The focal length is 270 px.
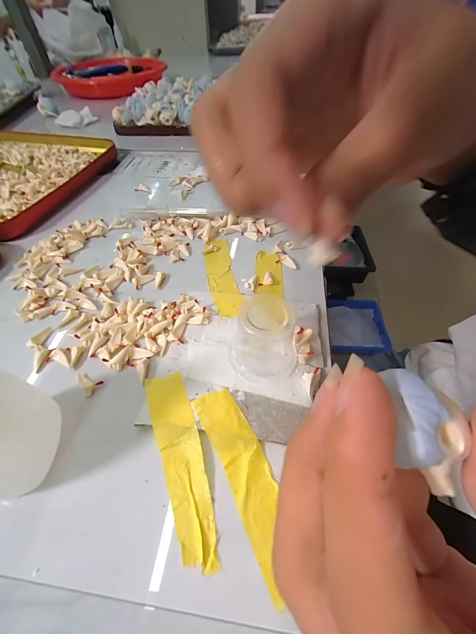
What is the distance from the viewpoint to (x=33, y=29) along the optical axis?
22.95 inches

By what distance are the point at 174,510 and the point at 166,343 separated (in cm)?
8.4

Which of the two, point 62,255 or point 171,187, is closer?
point 62,255

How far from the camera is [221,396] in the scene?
14.1 centimetres

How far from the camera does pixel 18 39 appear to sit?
0.565m

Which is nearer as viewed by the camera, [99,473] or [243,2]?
[99,473]

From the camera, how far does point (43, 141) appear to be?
0.364 meters

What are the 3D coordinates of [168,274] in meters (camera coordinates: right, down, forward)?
(-0.053, -0.032, 0.206)

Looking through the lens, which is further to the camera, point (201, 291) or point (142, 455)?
point (201, 291)

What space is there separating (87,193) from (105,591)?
12.51 inches

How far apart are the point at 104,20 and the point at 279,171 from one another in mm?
1068

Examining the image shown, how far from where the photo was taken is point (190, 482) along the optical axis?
0.396 ft

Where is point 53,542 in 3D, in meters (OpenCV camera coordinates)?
(-0.075, 0.091, 0.110)

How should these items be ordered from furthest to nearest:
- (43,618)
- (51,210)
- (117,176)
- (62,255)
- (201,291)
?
(117,176), (51,210), (62,255), (201,291), (43,618)

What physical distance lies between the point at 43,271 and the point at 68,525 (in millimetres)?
173

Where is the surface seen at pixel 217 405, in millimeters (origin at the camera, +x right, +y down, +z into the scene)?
(-11, 45, 138)

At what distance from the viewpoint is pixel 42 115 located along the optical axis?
1.455 feet

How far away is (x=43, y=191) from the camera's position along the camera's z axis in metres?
0.276

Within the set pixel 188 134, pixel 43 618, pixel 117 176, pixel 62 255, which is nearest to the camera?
pixel 43 618

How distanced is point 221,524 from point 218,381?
61mm

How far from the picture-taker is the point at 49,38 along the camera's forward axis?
583 mm

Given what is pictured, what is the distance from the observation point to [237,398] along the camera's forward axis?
14.1 centimetres

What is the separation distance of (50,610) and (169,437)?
0.219 feet
